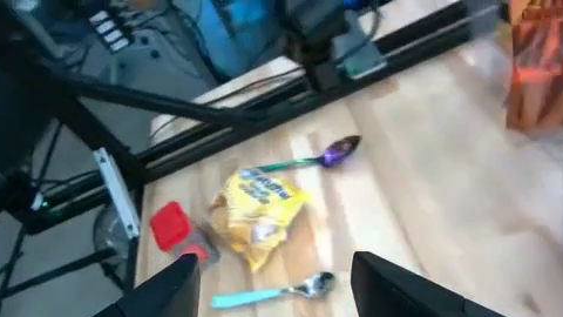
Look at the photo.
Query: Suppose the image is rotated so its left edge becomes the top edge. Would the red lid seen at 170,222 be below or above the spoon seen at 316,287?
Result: above
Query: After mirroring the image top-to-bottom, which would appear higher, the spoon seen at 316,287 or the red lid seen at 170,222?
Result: the spoon
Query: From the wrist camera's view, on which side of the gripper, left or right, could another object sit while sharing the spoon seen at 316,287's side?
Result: right
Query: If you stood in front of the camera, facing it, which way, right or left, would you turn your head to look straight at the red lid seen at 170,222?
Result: right
